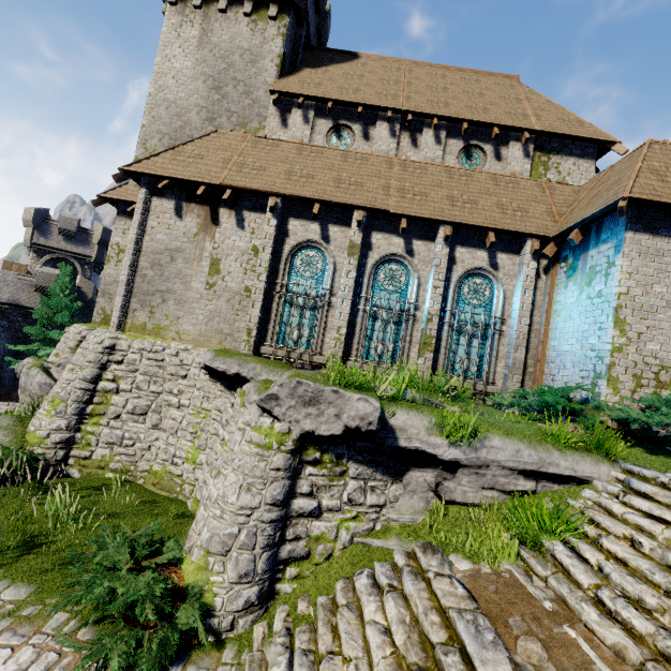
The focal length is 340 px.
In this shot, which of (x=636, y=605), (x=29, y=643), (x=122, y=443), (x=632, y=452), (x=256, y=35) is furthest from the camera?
(x=256, y=35)

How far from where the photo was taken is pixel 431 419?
7038 millimetres

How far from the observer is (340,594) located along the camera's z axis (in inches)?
223

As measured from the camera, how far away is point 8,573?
610cm

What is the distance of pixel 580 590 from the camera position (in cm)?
494

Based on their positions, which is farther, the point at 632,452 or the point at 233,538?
the point at 632,452

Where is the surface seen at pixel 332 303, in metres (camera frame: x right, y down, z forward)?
(-0.10, -1.11, 12.09)

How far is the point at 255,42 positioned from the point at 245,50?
61cm

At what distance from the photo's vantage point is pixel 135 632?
5.07m

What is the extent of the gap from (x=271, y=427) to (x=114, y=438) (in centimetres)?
735

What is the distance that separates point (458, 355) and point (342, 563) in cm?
778

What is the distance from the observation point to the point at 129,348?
11588 millimetres

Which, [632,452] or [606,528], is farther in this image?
[632,452]

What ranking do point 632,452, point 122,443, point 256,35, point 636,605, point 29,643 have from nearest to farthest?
point 636,605
point 29,643
point 632,452
point 122,443
point 256,35

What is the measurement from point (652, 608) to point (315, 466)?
5.11 metres

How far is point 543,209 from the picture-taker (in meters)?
12.6

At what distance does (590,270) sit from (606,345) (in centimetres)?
248

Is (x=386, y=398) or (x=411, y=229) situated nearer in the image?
(x=386, y=398)

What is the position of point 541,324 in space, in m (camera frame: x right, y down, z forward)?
(7.08, -0.38, 11.78)

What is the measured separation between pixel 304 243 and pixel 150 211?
574cm

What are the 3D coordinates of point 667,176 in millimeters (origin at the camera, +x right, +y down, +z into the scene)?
(9134, -4379, 9422)

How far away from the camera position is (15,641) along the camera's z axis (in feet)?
16.4

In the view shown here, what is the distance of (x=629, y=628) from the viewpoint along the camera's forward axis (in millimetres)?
4213
